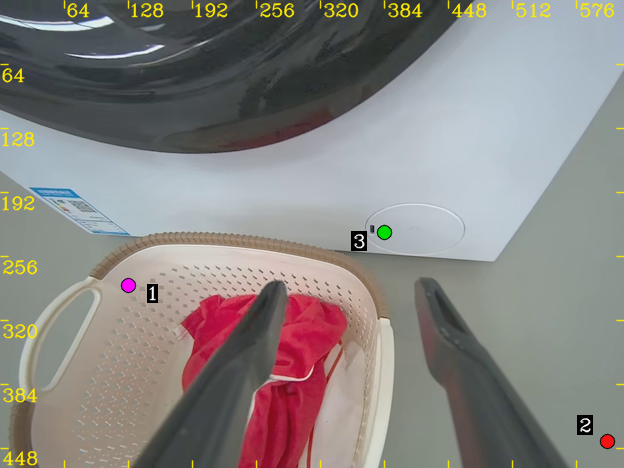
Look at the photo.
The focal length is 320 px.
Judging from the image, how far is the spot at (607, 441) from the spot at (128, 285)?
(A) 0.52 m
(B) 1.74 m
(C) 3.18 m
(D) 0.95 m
(A) 0.52 m
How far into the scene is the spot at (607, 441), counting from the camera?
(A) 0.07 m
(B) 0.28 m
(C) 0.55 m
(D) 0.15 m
(B) 0.28 m
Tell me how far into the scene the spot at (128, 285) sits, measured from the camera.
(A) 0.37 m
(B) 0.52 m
(A) 0.37 m
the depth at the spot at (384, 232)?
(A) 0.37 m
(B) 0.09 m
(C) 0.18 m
(A) 0.37 m
